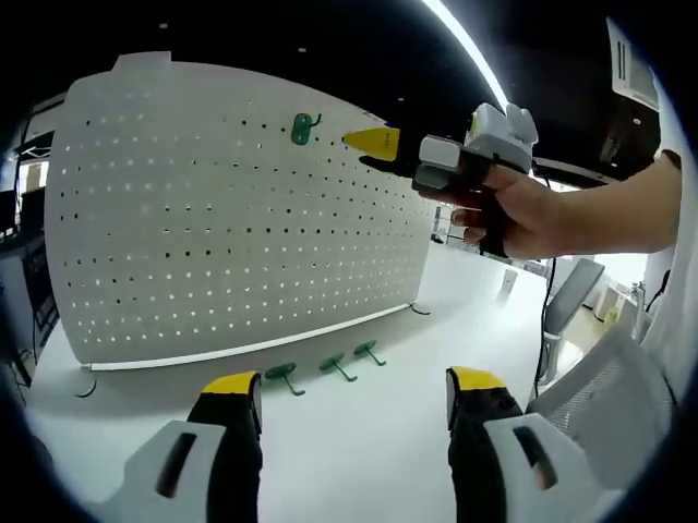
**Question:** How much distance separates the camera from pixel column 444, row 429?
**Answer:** approximately 8.3 inches

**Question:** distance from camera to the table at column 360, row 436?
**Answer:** approximately 7.9 inches

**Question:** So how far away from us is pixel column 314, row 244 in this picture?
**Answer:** approximately 13.0 inches

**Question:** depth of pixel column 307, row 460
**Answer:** approximately 6.3 inches

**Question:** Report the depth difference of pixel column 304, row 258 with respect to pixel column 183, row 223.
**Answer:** approximately 4.9 inches

